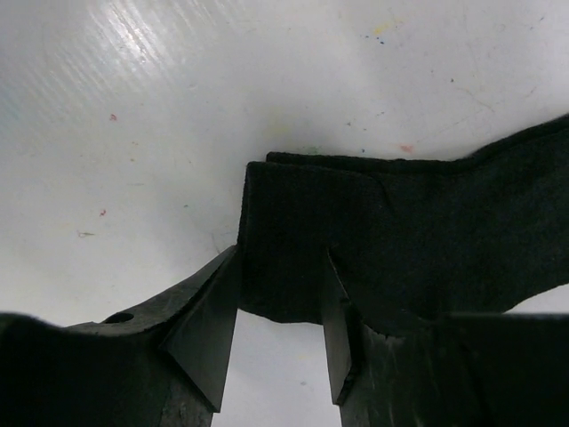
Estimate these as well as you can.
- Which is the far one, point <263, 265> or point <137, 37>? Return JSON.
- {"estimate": "point <263, 265>"}
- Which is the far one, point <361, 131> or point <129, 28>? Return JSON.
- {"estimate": "point <361, 131>"}
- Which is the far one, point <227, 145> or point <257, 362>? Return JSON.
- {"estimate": "point <257, 362>"}
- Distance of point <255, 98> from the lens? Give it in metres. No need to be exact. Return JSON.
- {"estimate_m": 0.13}
